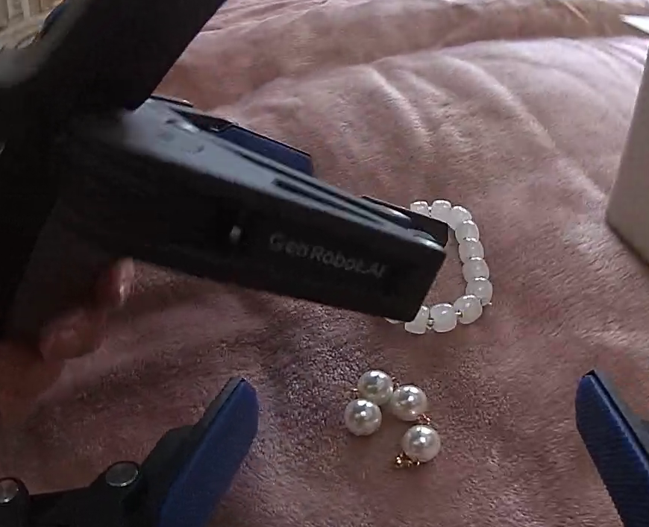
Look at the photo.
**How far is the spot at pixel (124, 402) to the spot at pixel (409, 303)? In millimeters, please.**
112

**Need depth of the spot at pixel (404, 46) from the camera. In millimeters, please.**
348

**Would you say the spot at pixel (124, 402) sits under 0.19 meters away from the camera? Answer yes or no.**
Yes.

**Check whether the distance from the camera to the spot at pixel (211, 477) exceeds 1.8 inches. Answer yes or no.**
Yes.

